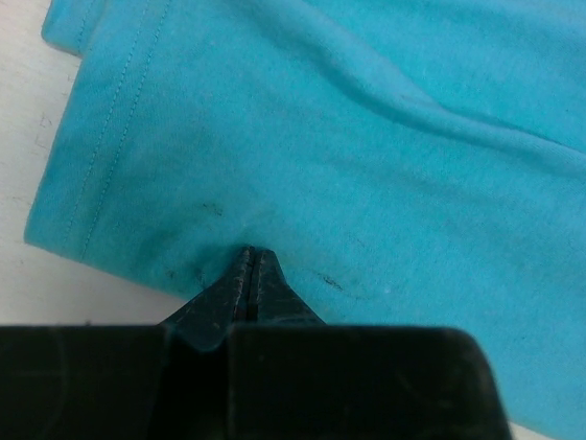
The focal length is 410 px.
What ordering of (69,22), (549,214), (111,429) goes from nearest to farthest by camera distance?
(111,429), (69,22), (549,214)

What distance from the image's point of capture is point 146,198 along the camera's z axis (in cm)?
14.4

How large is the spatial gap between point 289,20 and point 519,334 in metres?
0.147

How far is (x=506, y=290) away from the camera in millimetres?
162

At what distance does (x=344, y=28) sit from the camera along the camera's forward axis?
0.142 meters

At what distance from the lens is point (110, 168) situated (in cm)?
14.1

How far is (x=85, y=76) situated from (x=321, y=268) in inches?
4.25

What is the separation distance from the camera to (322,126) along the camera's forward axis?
147 mm

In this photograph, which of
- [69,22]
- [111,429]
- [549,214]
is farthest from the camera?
[549,214]

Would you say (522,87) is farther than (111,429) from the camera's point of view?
Yes

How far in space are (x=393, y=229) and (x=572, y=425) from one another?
4.53 inches

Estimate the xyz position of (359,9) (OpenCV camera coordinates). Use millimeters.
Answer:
(24, -75, 146)

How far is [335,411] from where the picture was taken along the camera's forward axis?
31 millimetres

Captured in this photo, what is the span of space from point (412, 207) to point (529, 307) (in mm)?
62

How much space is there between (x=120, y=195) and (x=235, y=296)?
2.81 inches

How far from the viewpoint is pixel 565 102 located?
15.5 cm

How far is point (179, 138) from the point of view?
0.142 m

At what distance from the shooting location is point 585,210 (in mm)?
159

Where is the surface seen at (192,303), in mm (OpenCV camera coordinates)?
(-23, 19, 94)

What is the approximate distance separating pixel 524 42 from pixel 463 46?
2.2 cm

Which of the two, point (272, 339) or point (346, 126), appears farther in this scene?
point (346, 126)

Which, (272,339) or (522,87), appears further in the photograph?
(522,87)

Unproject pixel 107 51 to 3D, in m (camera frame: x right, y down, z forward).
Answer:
(-0.064, -0.058, 0.137)
